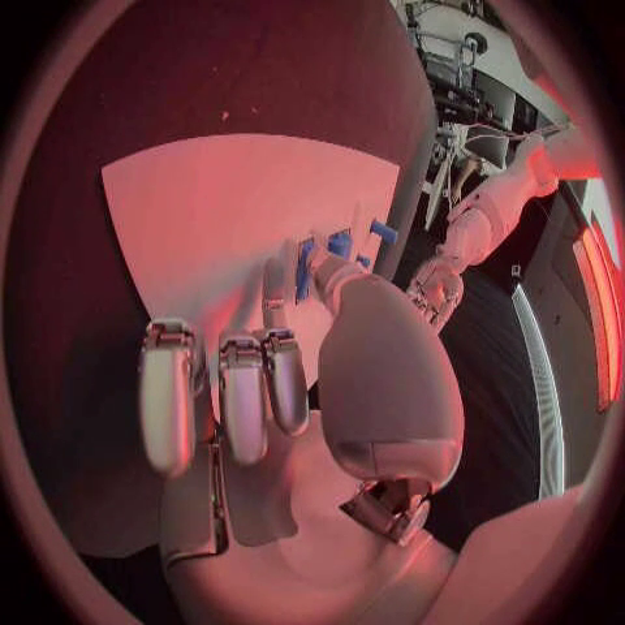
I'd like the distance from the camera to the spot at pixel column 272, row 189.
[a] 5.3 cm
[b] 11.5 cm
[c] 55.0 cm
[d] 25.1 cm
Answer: b
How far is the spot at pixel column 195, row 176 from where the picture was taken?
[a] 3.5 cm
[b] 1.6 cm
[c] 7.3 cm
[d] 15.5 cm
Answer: c
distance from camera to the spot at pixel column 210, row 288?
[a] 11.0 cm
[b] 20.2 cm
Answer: a
